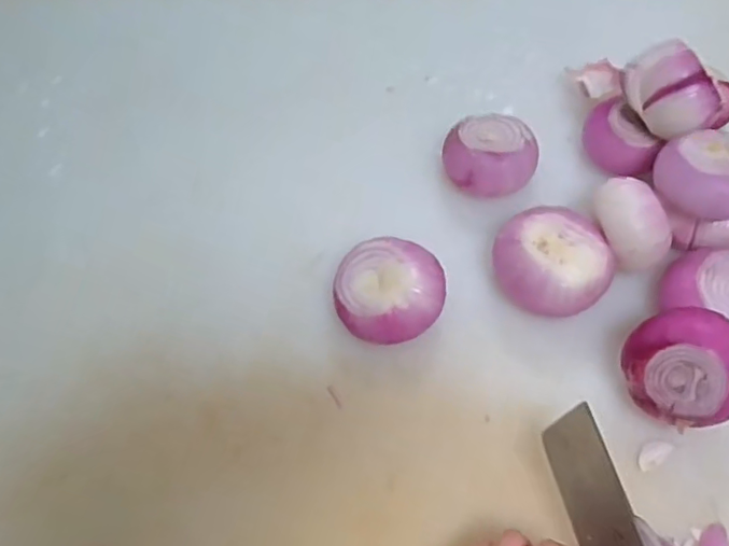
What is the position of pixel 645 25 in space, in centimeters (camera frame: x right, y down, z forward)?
(31.9, -28.1, 71.8)

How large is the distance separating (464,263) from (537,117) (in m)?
0.208

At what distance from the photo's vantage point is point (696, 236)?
0.556 metres

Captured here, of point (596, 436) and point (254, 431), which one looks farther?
point (254, 431)

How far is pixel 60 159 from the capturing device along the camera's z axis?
66.7 cm

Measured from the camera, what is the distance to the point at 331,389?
53.8 cm

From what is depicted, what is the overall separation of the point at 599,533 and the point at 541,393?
0.133 meters

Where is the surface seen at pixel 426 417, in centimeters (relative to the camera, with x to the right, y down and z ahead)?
(5.2, 12.0, 52.5)

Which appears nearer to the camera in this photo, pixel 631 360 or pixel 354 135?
pixel 631 360

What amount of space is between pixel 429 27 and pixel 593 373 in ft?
1.462

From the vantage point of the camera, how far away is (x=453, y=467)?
50.4 cm

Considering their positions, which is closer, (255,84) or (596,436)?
(596,436)

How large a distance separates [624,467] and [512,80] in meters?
0.432

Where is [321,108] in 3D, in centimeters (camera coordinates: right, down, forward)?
(-4.6, -17.6, 69.2)

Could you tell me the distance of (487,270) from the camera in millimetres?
575

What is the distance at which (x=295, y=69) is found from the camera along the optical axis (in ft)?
2.362

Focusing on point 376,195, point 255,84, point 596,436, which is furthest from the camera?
point 255,84

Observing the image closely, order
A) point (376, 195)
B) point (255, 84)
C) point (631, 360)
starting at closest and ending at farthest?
point (631, 360), point (376, 195), point (255, 84)

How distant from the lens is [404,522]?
19.27 inches

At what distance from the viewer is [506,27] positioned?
2.444ft

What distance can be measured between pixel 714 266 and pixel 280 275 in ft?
1.238

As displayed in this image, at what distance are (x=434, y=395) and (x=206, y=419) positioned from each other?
19.0cm

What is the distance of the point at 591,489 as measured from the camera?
0.411m
